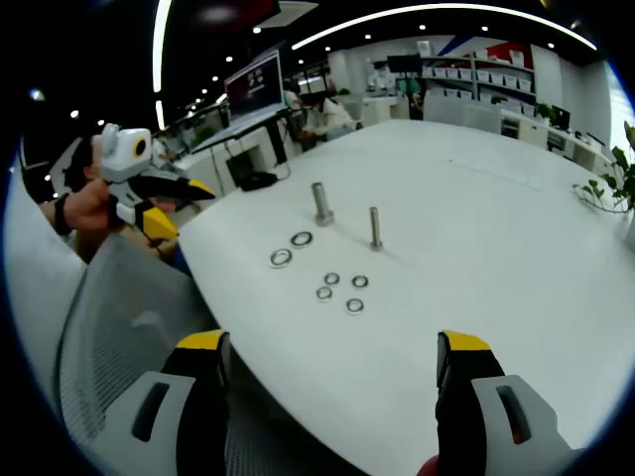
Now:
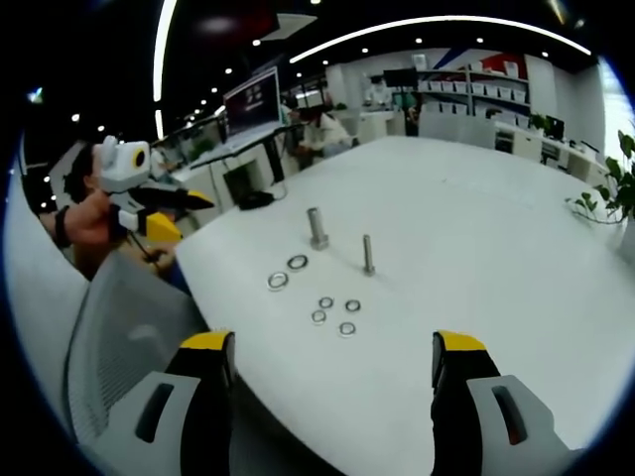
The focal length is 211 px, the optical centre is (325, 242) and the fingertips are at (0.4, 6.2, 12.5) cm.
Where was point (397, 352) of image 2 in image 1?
[407, 329]
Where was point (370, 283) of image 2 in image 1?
[377, 258]
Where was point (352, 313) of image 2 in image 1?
[360, 289]
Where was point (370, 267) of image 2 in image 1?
[378, 242]
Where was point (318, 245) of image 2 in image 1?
[323, 221]
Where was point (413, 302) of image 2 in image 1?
[422, 278]
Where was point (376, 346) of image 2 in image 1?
[385, 323]
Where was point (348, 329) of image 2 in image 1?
[356, 306]
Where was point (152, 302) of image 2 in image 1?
[152, 284]
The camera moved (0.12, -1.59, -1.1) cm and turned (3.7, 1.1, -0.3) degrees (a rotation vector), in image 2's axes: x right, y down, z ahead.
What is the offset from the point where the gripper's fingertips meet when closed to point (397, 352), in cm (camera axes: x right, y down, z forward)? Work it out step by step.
Same point in image 1: (407, 329)
Lens distortion: too large to triangulate
Estimated depth ≈ 18.6 cm
Right of the camera ≈ 7.4 cm
Down from the camera ≈ 11.3 cm
Offset = (right, down, depth) − fingertips = (7.4, 11.3, 18.6) − (0.4, 6.2, 12.5) = (7.0, 5.1, 6.1) cm
Between the fingers? no
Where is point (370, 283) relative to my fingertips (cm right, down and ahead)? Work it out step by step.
Same point in image 1: (377, 258)
Lens distortion: small
With the camera's turn undone = (377, 258) rotated by (-3.7, -1.1, 0.3) degrees = (373, 272)
Shift in y = 272 − 283 = -11 px
Pixels from centre = 272 − 242 = 30 px
Depth = (focal length × move down − pixels from centre × move ahead) / shift = (211 × (-1.59) − 30 × (-1.1)) / (-11) = (-335.49 − (-33)) / (-11) = -302.49 / (-11) = 27.5 cm
Right of the camera ≈ 6.1 cm
Down from the camera ≈ 5.5 cm
Offset = (right, down, depth) − fingertips = (6.1, 5.5, 27.5) − (0.4, 6.2, 12.5) = (5.7, -0.7, 15.0) cm
Between the fingers? no
